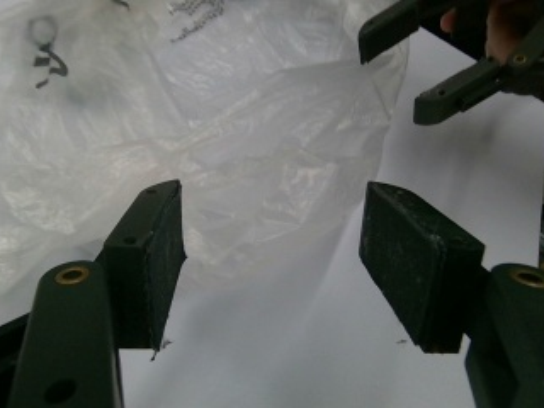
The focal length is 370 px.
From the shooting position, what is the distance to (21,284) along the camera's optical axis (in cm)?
16.1

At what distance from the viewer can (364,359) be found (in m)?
0.205

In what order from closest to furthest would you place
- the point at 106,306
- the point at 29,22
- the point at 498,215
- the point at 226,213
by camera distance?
1. the point at 106,306
2. the point at 226,213
3. the point at 29,22
4. the point at 498,215

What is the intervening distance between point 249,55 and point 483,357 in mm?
267

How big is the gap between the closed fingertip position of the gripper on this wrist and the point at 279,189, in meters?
0.035

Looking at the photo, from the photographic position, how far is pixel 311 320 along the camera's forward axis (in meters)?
0.205

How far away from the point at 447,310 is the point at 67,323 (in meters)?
0.071

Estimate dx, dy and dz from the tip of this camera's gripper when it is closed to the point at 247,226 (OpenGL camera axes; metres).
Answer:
(-0.009, -0.007, -0.033)

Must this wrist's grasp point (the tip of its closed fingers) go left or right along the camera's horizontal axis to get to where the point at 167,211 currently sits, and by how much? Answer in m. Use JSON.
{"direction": "left", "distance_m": 0.024}

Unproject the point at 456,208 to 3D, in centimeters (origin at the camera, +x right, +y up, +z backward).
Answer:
(13.7, -0.3, -28.9)

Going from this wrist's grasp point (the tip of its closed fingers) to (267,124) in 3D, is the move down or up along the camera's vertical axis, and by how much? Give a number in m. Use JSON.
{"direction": "up", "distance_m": 0.040}

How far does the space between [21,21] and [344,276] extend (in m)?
0.242

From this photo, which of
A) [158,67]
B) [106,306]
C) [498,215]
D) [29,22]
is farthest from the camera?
[498,215]

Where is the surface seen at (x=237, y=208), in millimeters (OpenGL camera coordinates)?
(-14, -2, -148)

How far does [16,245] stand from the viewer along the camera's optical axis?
146 millimetres

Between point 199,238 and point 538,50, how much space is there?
0.180 metres

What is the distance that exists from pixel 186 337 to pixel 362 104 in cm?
16.1

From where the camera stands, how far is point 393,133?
0.304 meters

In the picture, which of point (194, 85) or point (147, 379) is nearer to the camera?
point (147, 379)

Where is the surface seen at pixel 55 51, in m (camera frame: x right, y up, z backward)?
(-0.133, 0.093, -0.213)

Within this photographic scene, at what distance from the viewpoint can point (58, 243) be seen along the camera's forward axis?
0.147m

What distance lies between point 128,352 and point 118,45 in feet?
0.639

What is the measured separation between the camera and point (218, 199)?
151mm

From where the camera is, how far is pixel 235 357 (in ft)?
0.595

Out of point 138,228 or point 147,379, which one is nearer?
point 138,228

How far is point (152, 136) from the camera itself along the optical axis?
220 millimetres
